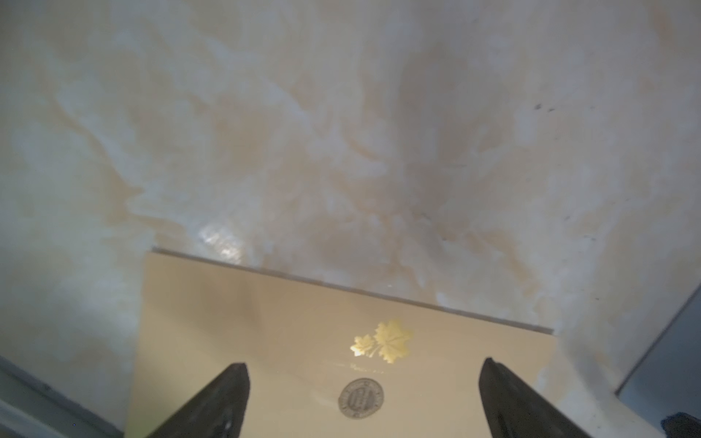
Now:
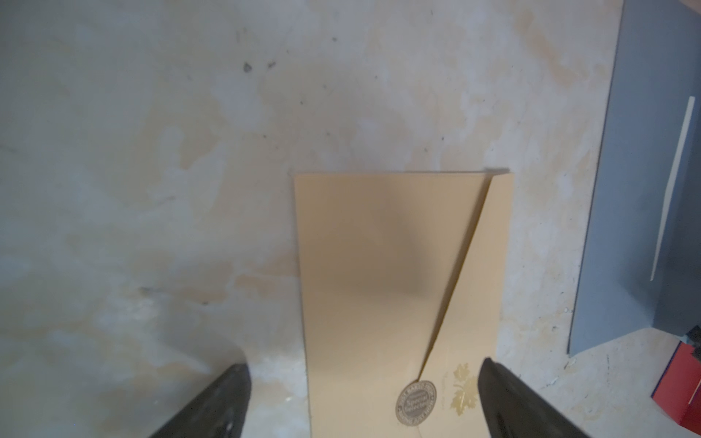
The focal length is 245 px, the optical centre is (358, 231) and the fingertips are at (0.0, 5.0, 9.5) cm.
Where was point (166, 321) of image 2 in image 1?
[421, 238]
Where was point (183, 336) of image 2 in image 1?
[424, 254]
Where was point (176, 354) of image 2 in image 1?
[415, 263]
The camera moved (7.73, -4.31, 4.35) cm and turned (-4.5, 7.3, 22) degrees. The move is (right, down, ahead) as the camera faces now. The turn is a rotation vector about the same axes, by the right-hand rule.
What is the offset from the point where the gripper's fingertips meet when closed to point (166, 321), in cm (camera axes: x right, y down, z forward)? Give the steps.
Match in image 1: (421, 238)
Lens distortion: small
Corrected for the turn = (421, 238) rotated by (4.5, -7.3, -22) degrees = (384, 201)
Shift in x = 384 - 166 = 218 px
Pixels from centre = 384 - 358 = 26 px
Depth = (focal length · move right - pixels from centre · move ahead) / shift = (245 · 7.73 - 26 · 4.35) / 218 = (1893.85 - 113.1) / 218 = 1780.75 / 218 = 8.2 cm
Right of the camera ≈ -6.4 cm
Down from the camera ≈ 2.8 cm
Offset = (right, down, depth) - fingertips = (-6.4, 2.8, 8.2) - (0.0, 5.0, 9.5) = (-6.4, -2.2, -1.3) cm
Between the fingers? no
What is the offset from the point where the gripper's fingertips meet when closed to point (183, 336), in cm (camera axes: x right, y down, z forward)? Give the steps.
Match in image 1: (424, 254)
Lens distortion: small
Corrected for the turn = (424, 254) rotated by (4.5, -7.3, -22) degrees = (392, 215)
Shift in x = 392 - 183 = 209 px
Pixels from centre = 392 - 358 = 34 px
Depth = (focal length · move right - pixels from centre · move ahead) / shift = (245 · 7.73 - 34 · 4.35) / 209 = (1893.85 - 147.9) / 209 = 1745.95 / 209 = 8.4 cm
Right of the camera ≈ -6.1 cm
Down from the camera ≈ 3.3 cm
Offset = (right, down, depth) - fingertips = (-6.1, 3.3, 8.4) - (0.0, 5.0, 9.5) = (-6.1, -1.7, -1.1) cm
Between the fingers? no
